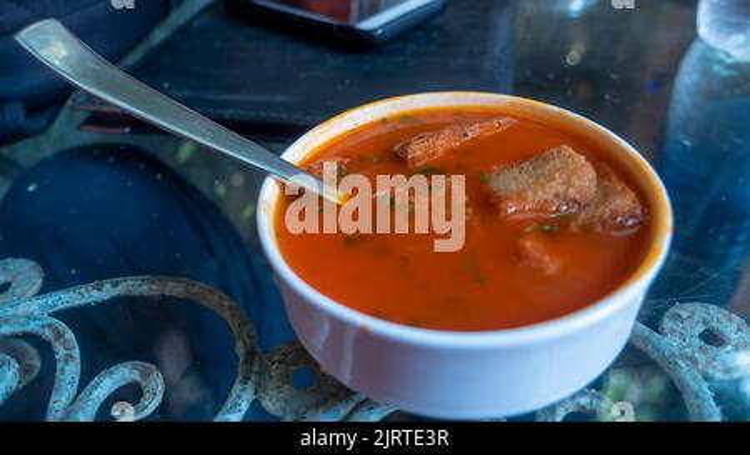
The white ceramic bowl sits 30.1 cm from the camera.
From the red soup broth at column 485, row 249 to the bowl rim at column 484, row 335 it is 4.5 cm.
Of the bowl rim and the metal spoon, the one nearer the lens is the bowl rim.
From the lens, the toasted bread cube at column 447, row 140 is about 38.2 cm away.
